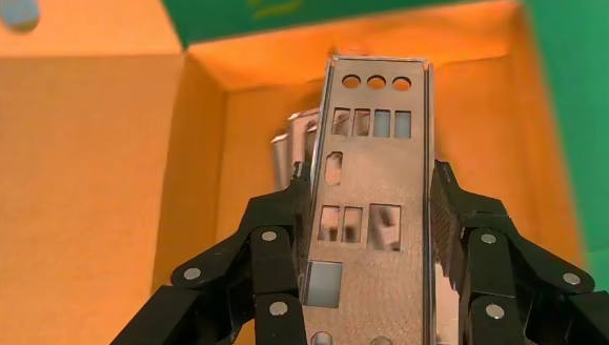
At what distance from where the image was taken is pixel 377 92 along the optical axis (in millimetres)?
187

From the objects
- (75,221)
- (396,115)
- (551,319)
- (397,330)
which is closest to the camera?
(551,319)

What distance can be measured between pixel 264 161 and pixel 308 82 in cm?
5.6

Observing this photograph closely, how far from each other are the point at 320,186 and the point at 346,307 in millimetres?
45

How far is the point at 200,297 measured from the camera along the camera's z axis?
10.4 cm

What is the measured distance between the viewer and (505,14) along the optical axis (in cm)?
23.1

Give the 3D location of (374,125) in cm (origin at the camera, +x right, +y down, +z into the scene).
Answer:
(2.8, -1.8, 18.0)

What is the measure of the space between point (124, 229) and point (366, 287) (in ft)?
0.456

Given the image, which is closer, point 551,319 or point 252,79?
point 551,319

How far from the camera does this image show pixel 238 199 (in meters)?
0.267

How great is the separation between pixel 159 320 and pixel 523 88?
216mm

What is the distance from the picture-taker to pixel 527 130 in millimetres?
230

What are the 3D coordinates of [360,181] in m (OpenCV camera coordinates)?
(0.021, 0.003, 0.167)

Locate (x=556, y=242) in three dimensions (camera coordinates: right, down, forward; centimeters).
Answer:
(11.6, 3.2, 19.9)

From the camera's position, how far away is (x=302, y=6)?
30.6 cm

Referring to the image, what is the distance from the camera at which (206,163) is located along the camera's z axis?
0.267 m

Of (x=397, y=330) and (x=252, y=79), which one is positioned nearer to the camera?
(x=397, y=330)

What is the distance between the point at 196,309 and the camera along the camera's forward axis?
103mm

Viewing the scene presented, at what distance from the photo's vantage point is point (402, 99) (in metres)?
0.184

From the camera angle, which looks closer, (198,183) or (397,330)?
(397,330)

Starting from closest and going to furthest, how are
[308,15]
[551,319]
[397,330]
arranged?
[551,319]
[397,330]
[308,15]

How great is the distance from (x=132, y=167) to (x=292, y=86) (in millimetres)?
103

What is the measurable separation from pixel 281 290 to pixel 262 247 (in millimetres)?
18
